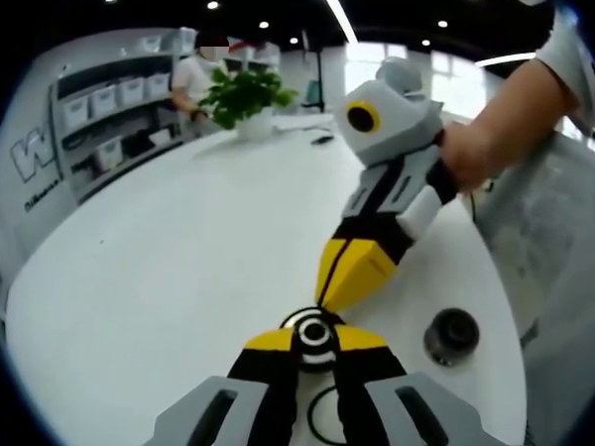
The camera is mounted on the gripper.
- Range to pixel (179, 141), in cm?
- 203.1cm
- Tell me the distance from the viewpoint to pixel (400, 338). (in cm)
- 12.1cm
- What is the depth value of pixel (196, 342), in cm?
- 13.1cm
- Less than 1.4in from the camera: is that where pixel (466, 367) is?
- no
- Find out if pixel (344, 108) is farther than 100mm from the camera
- yes
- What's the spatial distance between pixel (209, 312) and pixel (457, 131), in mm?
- 267mm
